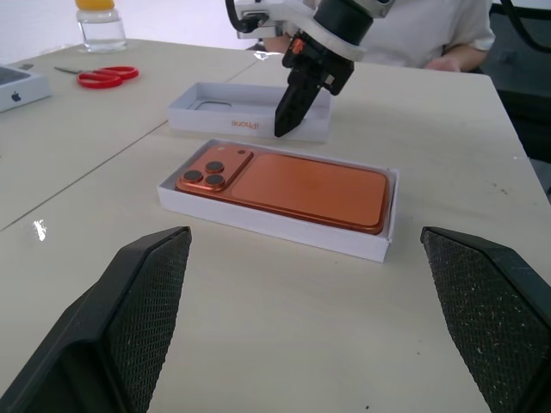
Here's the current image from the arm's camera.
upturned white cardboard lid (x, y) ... 207,117
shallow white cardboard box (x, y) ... 258,222
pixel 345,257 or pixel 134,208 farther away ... pixel 134,208
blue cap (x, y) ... no blue cap in view
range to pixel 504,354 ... 6.7cm
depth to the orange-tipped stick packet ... no orange-tipped stick packet in view
